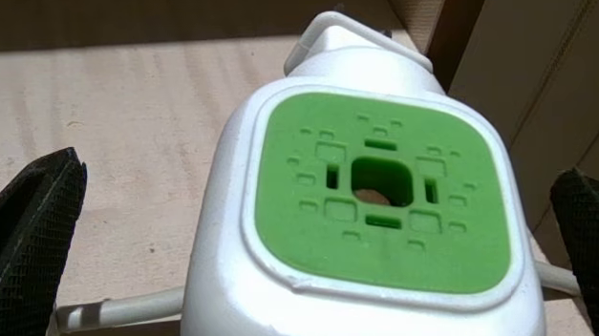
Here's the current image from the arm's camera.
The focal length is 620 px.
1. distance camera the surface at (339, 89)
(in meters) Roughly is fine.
0.11 meters
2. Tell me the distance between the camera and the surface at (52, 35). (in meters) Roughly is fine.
0.25 meters
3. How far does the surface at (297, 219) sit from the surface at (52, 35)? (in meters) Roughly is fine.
0.20 meters
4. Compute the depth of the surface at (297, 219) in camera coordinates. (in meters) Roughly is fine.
0.09 meters
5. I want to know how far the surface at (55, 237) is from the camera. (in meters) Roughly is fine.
0.10 meters
